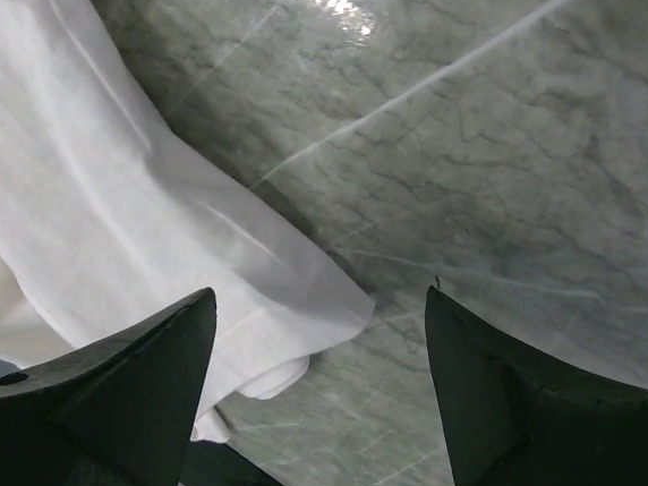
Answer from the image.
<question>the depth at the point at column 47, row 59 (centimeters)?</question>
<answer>13.3 cm.</answer>
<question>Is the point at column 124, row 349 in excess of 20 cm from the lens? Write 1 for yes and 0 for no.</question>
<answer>0</answer>
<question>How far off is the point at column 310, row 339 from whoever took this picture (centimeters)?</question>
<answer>17.4 cm.</answer>
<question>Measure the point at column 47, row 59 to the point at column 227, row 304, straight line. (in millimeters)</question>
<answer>99 mm.</answer>
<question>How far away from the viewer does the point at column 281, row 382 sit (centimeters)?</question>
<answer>20.0 cm.</answer>
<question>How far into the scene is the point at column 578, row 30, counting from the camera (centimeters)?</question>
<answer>10.2 cm.</answer>
